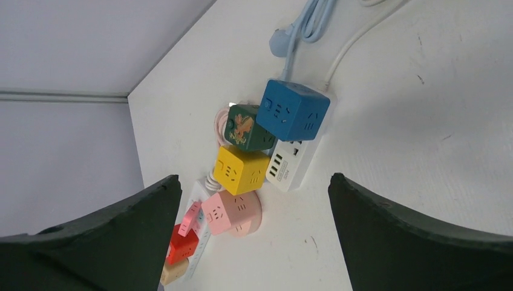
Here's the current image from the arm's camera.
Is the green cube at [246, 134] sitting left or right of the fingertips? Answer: Left.
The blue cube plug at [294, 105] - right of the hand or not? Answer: Yes
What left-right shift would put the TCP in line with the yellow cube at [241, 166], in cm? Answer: Something like 1.9 centimetres left.
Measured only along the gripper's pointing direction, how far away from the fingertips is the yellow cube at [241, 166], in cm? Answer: The yellow cube at [241, 166] is 13.7 centimetres ahead.
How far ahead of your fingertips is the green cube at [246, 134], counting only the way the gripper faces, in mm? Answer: Estimated 163 millimetres.
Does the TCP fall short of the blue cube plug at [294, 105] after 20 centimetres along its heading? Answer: No
